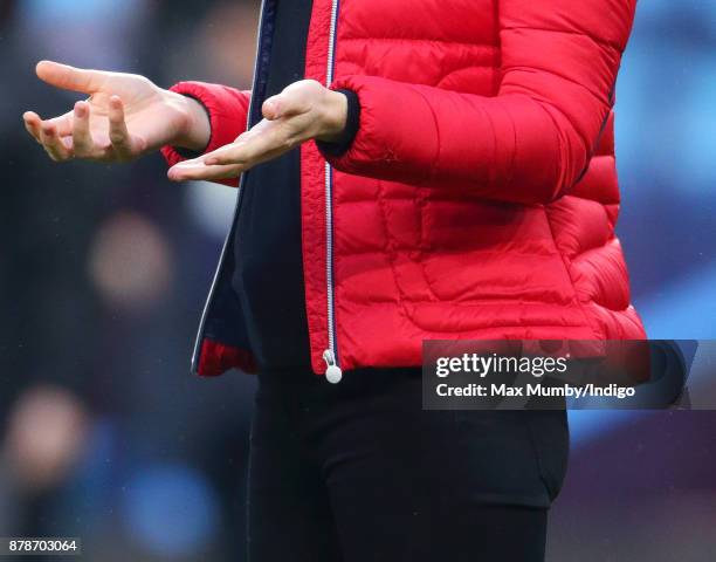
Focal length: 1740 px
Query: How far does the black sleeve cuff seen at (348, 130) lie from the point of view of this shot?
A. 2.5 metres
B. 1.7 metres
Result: B
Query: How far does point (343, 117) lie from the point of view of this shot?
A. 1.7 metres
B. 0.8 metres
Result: A
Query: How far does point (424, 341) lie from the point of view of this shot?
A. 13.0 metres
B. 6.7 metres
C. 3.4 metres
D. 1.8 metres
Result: D
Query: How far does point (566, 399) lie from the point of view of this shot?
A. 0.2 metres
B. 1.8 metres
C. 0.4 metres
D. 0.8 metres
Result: B
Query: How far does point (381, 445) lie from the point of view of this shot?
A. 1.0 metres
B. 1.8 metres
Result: B
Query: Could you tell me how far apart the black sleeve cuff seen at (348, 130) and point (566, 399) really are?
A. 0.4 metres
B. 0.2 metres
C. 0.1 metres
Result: A
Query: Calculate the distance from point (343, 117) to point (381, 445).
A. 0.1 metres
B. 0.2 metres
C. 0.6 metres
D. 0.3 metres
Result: D
